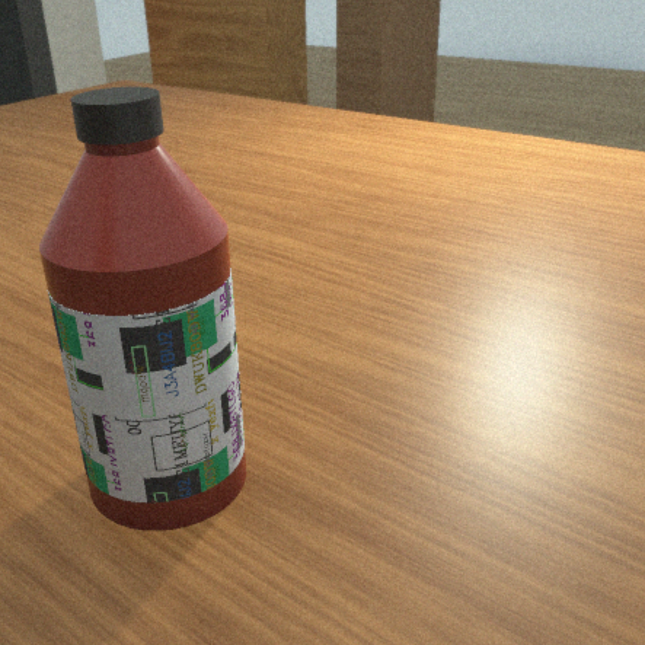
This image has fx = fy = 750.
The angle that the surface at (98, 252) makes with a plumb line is 34 deg.
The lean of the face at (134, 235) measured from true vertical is 33 deg.
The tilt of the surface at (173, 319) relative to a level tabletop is 90 deg.
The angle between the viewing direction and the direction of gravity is 62 deg.
